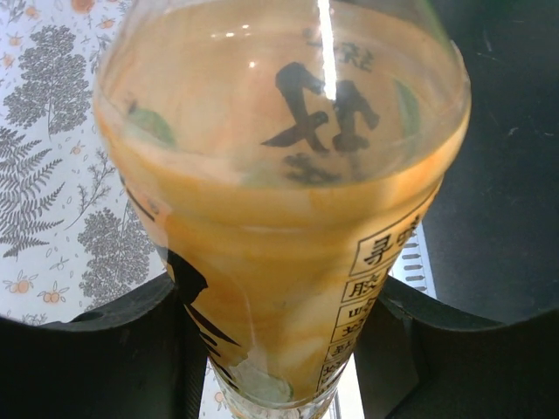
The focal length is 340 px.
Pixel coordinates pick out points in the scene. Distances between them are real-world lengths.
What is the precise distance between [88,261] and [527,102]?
1.710 feet

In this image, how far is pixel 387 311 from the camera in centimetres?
8.2

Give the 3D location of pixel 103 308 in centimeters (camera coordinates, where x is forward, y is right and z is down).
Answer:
(7.8, -3.9, 2.2)

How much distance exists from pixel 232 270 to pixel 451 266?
342 mm

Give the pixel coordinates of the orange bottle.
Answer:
(279, 202)

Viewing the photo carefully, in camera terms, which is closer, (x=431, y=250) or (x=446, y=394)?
(x=446, y=394)

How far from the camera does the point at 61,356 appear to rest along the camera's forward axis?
0.047m

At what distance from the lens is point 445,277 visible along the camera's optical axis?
0.346 metres

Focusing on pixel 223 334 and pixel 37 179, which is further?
pixel 37 179

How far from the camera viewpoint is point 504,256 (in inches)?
13.76

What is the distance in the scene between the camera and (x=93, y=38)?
1.404ft

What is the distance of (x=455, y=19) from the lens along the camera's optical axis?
1.391 feet

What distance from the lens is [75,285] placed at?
1.155 feet

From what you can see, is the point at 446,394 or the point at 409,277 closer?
the point at 446,394

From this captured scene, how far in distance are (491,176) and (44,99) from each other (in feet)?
1.721

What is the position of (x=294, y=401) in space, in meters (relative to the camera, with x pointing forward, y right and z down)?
(0.121, 0.007, 0.068)

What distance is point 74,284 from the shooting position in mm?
352

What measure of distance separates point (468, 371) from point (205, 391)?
0.323 m
